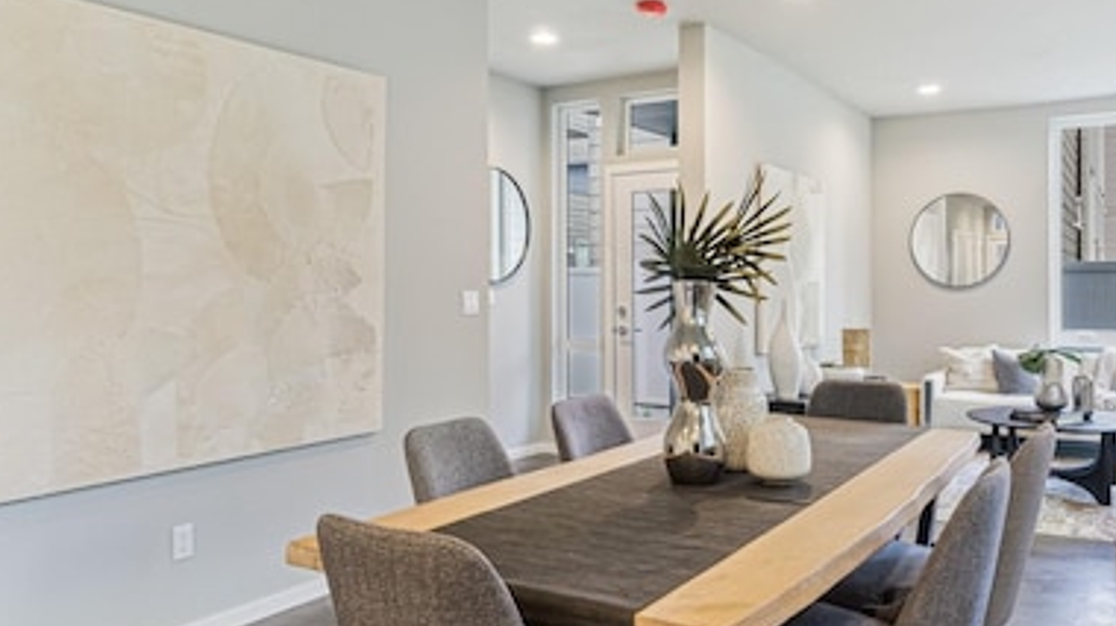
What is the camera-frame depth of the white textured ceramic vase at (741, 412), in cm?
236.9
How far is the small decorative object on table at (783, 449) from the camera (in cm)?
220.7
